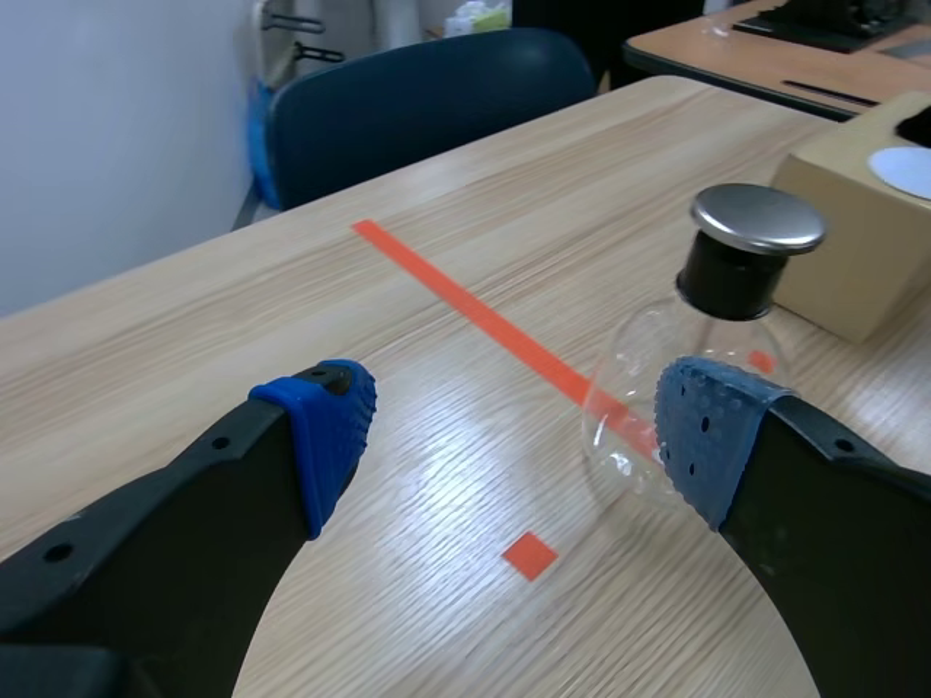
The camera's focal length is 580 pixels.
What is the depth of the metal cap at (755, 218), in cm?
20.3
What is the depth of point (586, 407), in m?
0.344
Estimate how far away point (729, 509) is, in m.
0.107
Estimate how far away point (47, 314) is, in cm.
42.1
